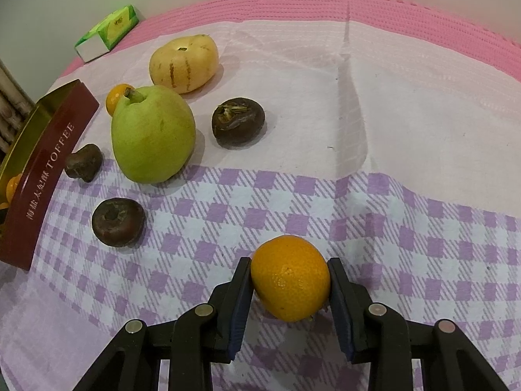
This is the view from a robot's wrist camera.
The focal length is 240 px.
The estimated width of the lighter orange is 34 millimetres.
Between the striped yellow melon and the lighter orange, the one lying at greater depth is the striped yellow melon.
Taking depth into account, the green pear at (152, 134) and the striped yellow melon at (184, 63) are 89 millimetres apart.
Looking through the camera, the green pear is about 116 millimetres away.
